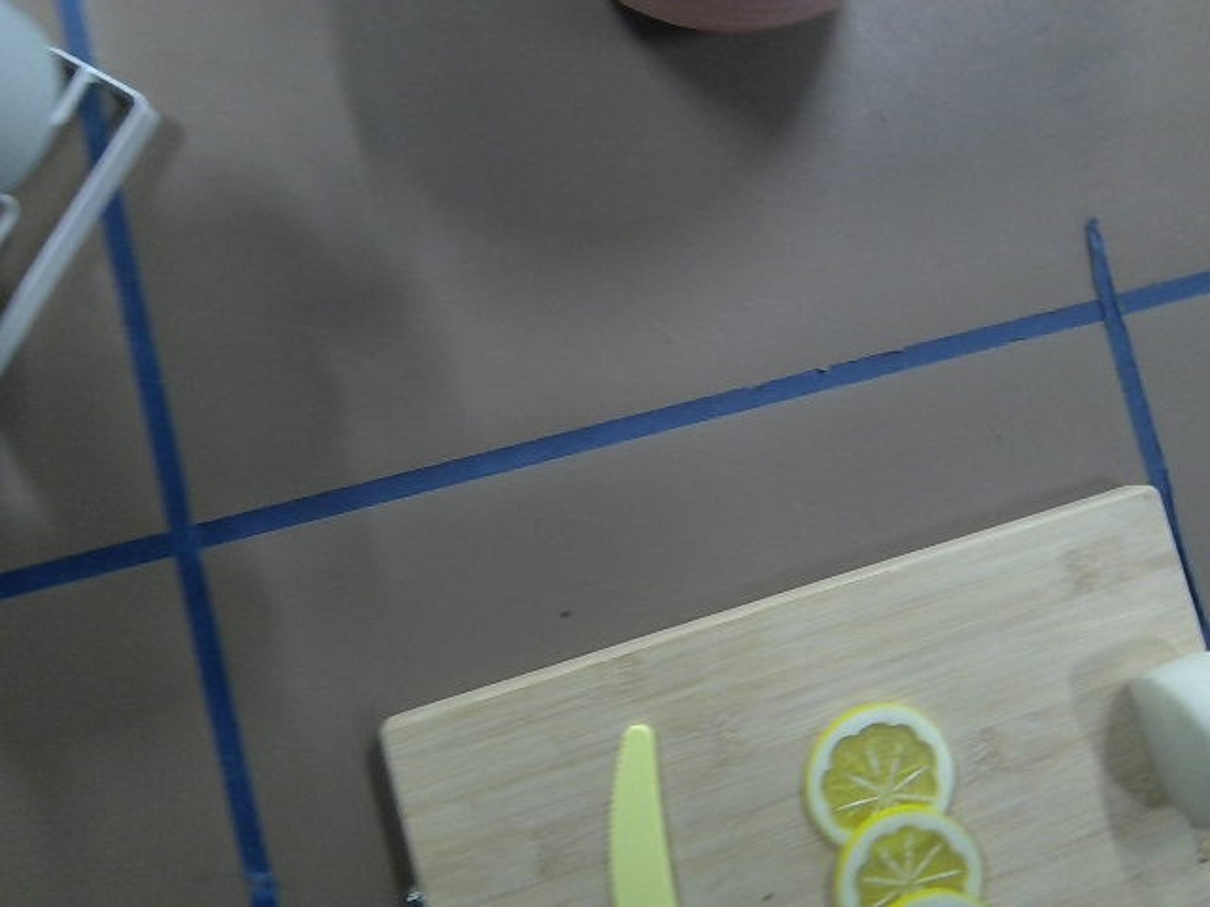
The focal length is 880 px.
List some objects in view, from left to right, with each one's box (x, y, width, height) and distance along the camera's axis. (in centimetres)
1. white cup: [0, 0, 62, 195], 26.1 cm
2. white wire rack: [0, 49, 159, 327], 34.5 cm
3. wooden cutting board: [382, 488, 828, 419], 35.7 cm
4. yellow knife: [609, 726, 68, 181], 32.8 cm
5. yellow lemon slice: [804, 703, 151, 142], 34.1 cm
6. yellow lemon slice: [834, 807, 149, 100], 33.7 cm

